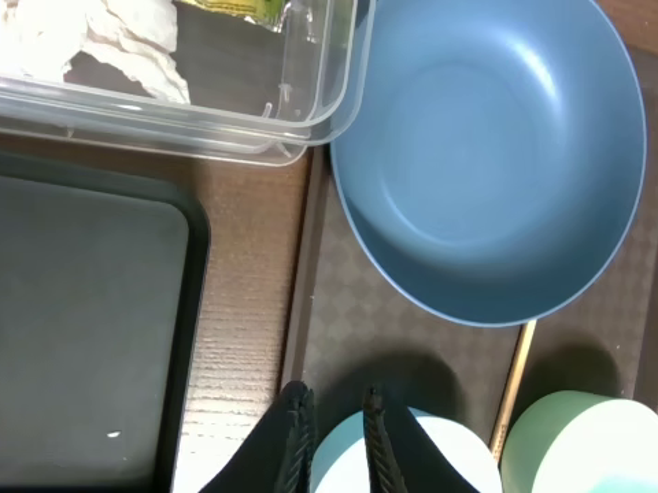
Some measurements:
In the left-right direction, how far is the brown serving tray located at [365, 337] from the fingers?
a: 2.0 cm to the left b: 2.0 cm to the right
b

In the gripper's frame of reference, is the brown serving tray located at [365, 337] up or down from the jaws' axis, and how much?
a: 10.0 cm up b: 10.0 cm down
b

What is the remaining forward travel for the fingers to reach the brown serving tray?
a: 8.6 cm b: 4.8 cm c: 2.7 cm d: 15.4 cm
d

